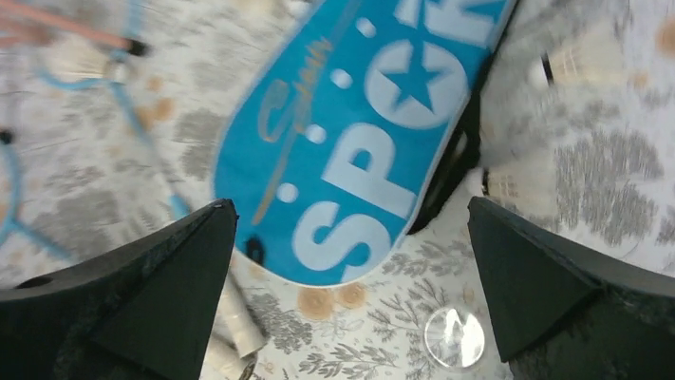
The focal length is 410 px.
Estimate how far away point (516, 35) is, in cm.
41.7
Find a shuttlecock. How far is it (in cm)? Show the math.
Position in the image: (585, 62)
Opposite edges: (541, 57), (621, 51)
Span in pixels = √((621 − 541)² + (57 − 51)²) = 80 px
Physical span ≈ 7.7 cm
Depth = focal length × physical span ÷ span in pixels = 410 × 7.7 ÷ 80 = 39.5 cm
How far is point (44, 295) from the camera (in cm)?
6.4
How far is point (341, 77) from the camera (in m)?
0.45
